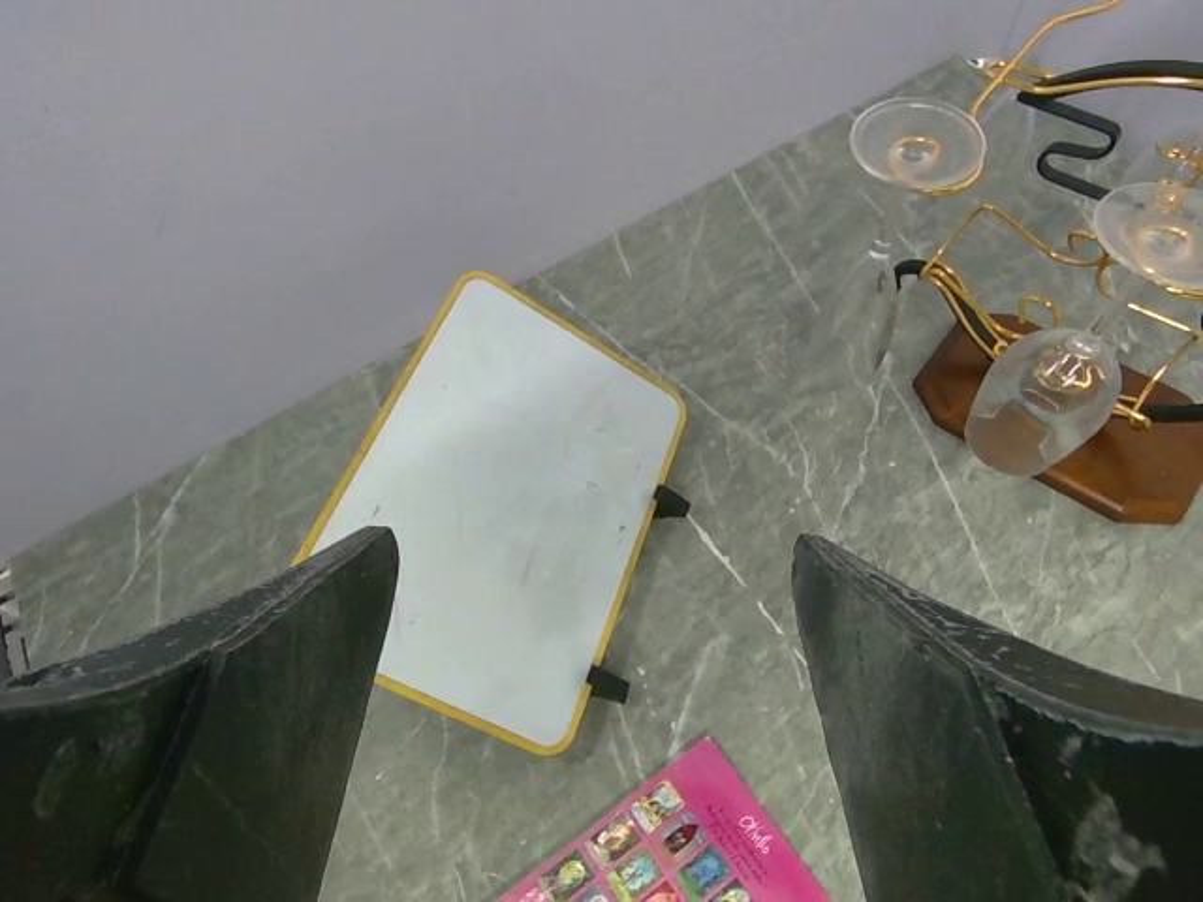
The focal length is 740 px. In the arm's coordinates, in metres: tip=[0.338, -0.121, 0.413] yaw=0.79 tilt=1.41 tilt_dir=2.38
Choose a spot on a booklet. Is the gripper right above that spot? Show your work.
Booklet: pixel (690, 837)
Spot straight below the gripper: (664, 787)
Gap right in the image ≈ 0.015 m
Gap up in the image ≈ -0.030 m
Image right, in the arm's axes = (cos(yaw), sin(yaw)) = (cos(0.79), sin(0.79)) = (0.704, 0.710)
Image up, in the arm's axes = (-sin(yaw), cos(yaw)) = (-0.710, 0.704)
Move = gap right × image right + gap up × image up = 0.015 × (0.704, 0.710) + (-0.030) × (-0.710, 0.704) = (0.032, -0.010) m
New position = tip + move = (0.338, -0.121) + (0.032, -0.010) = (0.370, -0.131) m
Distance to move = √(0.032² + (-0.010)²) = 0.034 m
Lined up (within 0.02 m)? 0.034 ≥ 0.02, so no
